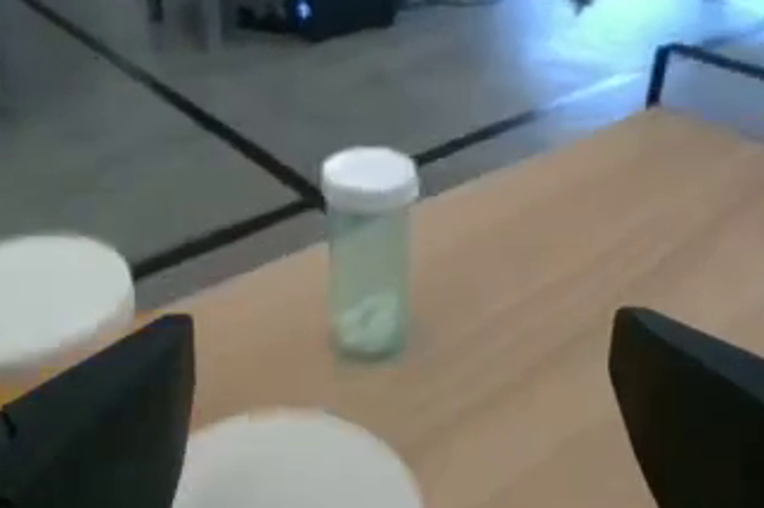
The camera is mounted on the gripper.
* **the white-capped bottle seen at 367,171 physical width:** 2.3cm.
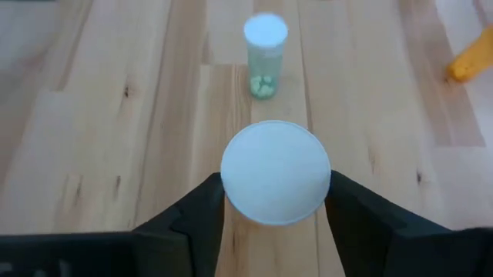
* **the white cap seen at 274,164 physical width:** 4.3cm.
